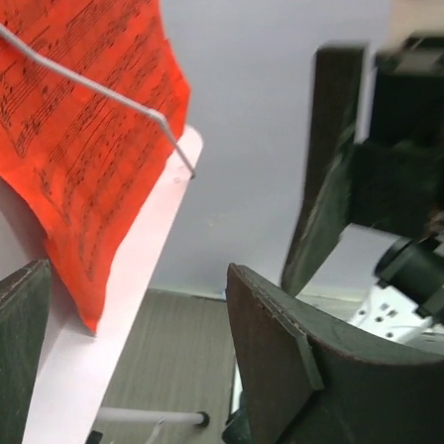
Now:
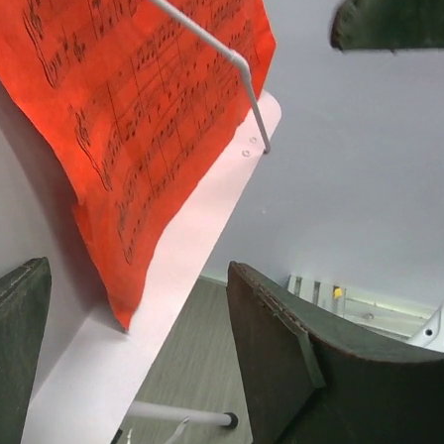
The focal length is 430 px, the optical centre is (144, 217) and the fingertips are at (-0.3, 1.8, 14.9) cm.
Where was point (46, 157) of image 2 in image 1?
[21, 208]
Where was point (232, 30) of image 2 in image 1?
[152, 83]
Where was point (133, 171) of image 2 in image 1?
[86, 207]
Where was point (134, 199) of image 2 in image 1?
[89, 229]
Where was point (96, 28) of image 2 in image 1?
[47, 107]
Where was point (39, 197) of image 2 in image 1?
[18, 238]
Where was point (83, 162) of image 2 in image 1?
[48, 207]
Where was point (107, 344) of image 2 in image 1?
[80, 349]
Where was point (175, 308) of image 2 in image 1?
[131, 317]
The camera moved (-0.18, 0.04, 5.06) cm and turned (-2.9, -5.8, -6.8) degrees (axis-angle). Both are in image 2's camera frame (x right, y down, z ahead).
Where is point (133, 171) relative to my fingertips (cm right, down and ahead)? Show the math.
Match in image 1: (86, 207)
Lens distortion: small, but the parallax is too slight for a reliable depth
Estimated depth ≈ 18.0 cm
Right of the camera = (x - centre x) * depth / focal length = (133 - 144) * 18.0 / 430 = -0.5 cm
Down from the camera = (y - centre y) * depth / focal length = (171 - 217) * 18.0 / 430 = -1.9 cm
From the fingertips = (right, down, depth) - fingertips = (-0.5, -1.9, 18.0) - (-0.3, 1.8, 14.9) = (-0.2, -3.7, 3.1) cm
Would closing now pinch that exact spot? no
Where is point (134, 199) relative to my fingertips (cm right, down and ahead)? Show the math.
Match in image 1: (89, 229)
Lens distortion: small
With the camera's turn undone = (89, 229) rotated by (2.9, 5.8, 6.8) degrees = (133, 203)
Parallax in y = 203 - 199 = 4 px, too small to triangulate
Estimated depth ≈ 18.3 cm
Right of the camera = (x - centre x) * depth / focal length = (134 - 144) * 18.3 / 430 = -0.4 cm
Down from the camera = (y - centre y) * depth / focal length = (199 - 217) * 18.3 / 430 = -0.8 cm
From the fingertips = (right, down, depth) - fingertips = (-0.4, -0.8, 18.3) - (-0.3, 1.8, 14.9) = (-0.1, -2.6, 3.4) cm
Would closing now pinch that exact spot? no
